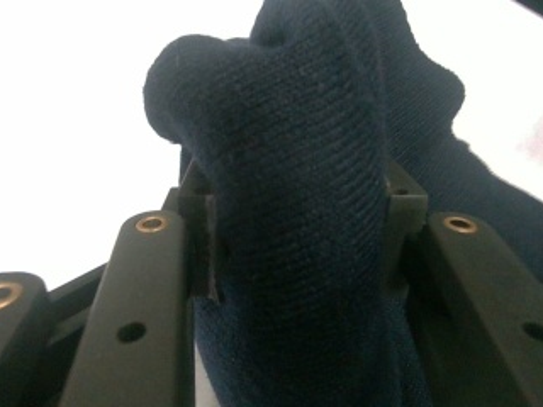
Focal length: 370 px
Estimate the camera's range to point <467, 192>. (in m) Approximately 0.190 metres.
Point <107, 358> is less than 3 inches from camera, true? Yes.
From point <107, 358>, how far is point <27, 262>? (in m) I'd say 0.119 metres.
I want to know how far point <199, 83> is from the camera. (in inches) Roughly 3.0 inches from the viewpoint.
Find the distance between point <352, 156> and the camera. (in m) I'd estimate 0.079 metres.
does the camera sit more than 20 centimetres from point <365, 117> No.
